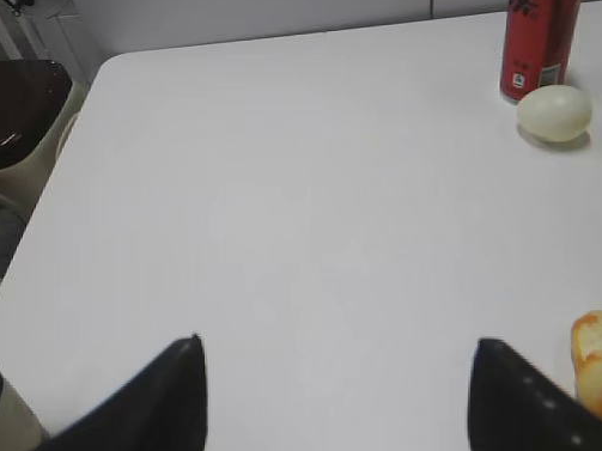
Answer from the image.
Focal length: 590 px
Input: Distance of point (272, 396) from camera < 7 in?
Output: No
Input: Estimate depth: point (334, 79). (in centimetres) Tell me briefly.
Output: From the lens, point (334, 79) is about 59.0 cm away.
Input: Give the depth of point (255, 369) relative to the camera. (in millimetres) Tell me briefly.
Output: Relative to the camera, point (255, 369) sits at a depth of 382 mm.
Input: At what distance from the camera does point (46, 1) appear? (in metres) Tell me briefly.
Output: The depth of point (46, 1) is 0.946 m.
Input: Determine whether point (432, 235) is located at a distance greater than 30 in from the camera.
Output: No
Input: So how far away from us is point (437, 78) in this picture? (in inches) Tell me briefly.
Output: The estimated depth of point (437, 78) from the camera is 22.2 in.
